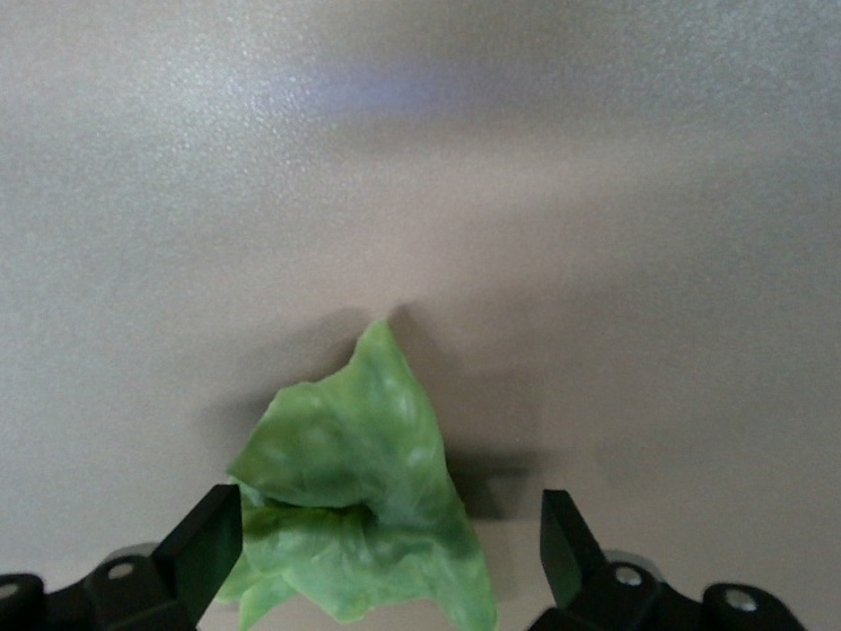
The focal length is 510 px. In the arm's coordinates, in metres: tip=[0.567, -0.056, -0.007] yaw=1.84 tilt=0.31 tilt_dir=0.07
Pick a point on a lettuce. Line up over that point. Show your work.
Lettuce: pixel (356, 513)
Going straight down, the gripper lands at: (392, 513)
Error right in the picture ≈ -0.008 m
Error up in the picture ≈ 0.011 m
Picture right, in the arm's axes = (cos(yaw), sin(yaw)) = (cos(1.84), sin(1.84)) = (-0.266, 0.964)
Picture up, in the arm's axes = (-sin(yaw), cos(yaw)) = (-0.964, -0.266)
Move = error right · picture right + error up · picture up = -0.008 · (-0.266, 0.964) + 0.011 · (-0.964, -0.266) = (-0.008, -0.011) m
New position = tip + move = (0.567, -0.056) + (-0.008, -0.011) = (0.559, -0.067) m
Distance to move = √((-0.008)² + (-0.011)²) = 0.014 m
Lined up already (within 0.02 m)? 0.014 < 0.02, so yes
